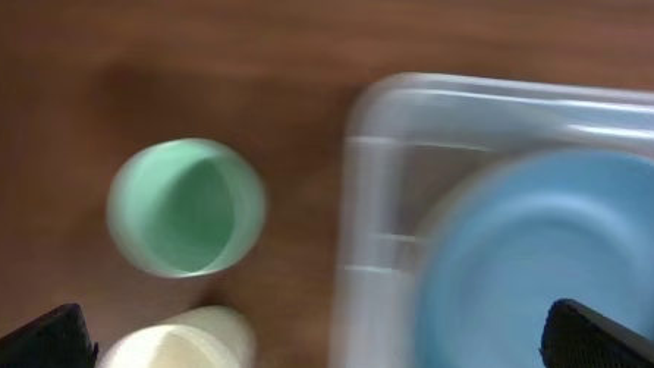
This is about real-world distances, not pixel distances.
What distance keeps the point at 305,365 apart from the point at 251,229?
0.11 m

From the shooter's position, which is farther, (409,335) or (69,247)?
(69,247)

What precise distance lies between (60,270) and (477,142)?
323 mm

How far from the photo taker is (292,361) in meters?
0.35

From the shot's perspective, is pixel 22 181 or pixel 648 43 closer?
pixel 648 43

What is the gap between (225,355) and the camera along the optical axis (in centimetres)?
27.9

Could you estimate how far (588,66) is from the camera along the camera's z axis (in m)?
0.34

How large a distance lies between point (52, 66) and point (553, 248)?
0.39 metres

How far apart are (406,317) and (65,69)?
12.32 inches

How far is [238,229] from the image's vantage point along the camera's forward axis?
342 millimetres

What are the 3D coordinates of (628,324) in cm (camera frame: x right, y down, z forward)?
(19.3, 9.0, 30.8)

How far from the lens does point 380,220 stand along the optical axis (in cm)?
33.9

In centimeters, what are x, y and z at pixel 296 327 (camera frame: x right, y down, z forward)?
(-2.2, 10.4, 35.0)

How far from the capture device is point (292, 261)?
35.1 cm

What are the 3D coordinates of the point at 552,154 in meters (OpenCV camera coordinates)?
(0.120, -0.016, 0.253)

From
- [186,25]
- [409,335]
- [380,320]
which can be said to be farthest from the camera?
[186,25]

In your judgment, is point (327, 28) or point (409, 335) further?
point (327, 28)

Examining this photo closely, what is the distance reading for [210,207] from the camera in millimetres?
352

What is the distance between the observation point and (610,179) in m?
0.28

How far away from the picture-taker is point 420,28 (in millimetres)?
345

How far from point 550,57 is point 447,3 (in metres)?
0.08

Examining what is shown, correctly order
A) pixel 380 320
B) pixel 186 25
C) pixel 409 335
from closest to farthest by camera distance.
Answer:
pixel 409 335, pixel 380 320, pixel 186 25

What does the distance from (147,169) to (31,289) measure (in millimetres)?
169
